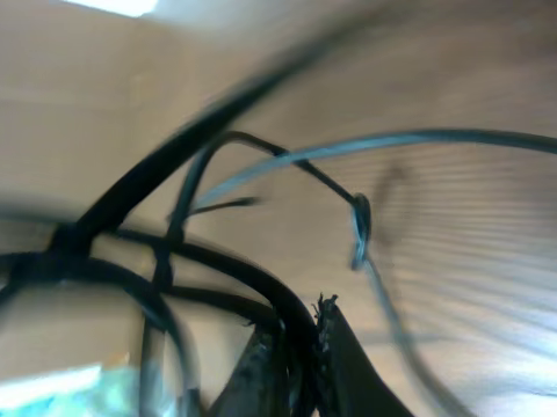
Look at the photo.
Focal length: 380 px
1. Looking at this photo, what's the depth of the spot at 257,377? Tell me briefly.
Roughly 0.067 metres from the viewpoint.
2. Which is closer to the camera if you compare the spot at 276,59 and the spot at 432,351? Tell me briefly.
The spot at 432,351 is in front.
3. Hey, which is nearer the camera, the spot at 485,88 or the spot at 218,183? Tell me briefly.
That's the spot at 485,88.
4. camera to the spot at 138,85 distance pls
Tell me briefly.
It's 0.884 metres away.
5. What's the camera's distance to the spot at 1,370? Tell me briefly.
0.752 metres from the camera.
6. Not the pixel distance, the real one: how far is the spot at 276,59 from the spot at 257,377? Tell me briefly.
Around 0.338 metres.
7. If you measured straight from the spot at 432,351 to the spot at 218,183 with a ruler, what would you get? Tell me briefly.
The distance is about 0.345 metres.
